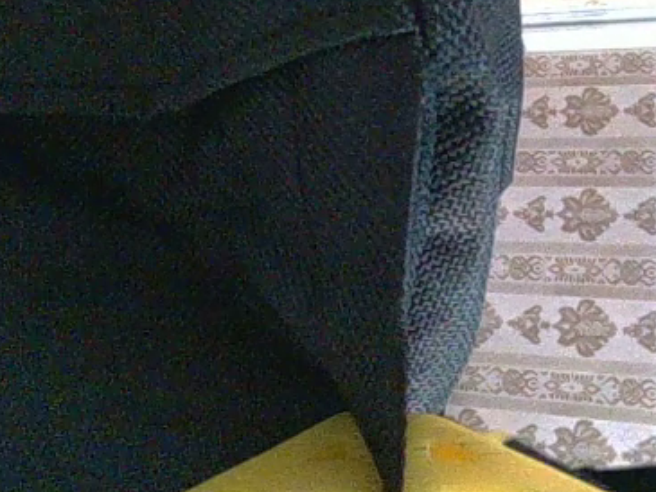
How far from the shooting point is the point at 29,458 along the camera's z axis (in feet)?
0.420

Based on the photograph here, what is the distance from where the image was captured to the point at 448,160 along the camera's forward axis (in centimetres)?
8.0

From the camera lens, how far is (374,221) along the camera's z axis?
0.249 ft

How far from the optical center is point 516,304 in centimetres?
86.2

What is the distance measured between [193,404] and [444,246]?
0.188 feet

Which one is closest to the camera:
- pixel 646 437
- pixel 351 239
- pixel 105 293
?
pixel 351 239

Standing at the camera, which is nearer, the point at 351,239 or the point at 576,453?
the point at 351,239

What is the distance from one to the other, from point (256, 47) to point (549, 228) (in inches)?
32.96

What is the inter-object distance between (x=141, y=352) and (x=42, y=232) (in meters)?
0.028

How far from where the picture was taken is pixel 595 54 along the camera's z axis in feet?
2.953

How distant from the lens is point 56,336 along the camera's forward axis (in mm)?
128

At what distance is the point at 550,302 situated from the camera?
2.781ft

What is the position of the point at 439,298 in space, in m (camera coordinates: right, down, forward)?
(0.015, 0.007, 0.094)

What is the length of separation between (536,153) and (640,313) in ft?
0.788

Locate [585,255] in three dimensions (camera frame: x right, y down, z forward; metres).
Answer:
(0.318, 0.012, 0.846)

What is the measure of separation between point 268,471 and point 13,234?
0.250ft

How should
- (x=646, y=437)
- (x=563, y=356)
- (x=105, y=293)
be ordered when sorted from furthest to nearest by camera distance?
(x=563, y=356) → (x=646, y=437) → (x=105, y=293)

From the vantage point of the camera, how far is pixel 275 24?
0.267 feet

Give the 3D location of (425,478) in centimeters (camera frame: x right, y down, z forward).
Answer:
(1.0, 2.4, 7.4)

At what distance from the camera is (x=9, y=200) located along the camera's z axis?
0.128 meters

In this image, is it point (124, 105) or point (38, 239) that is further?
point (38, 239)
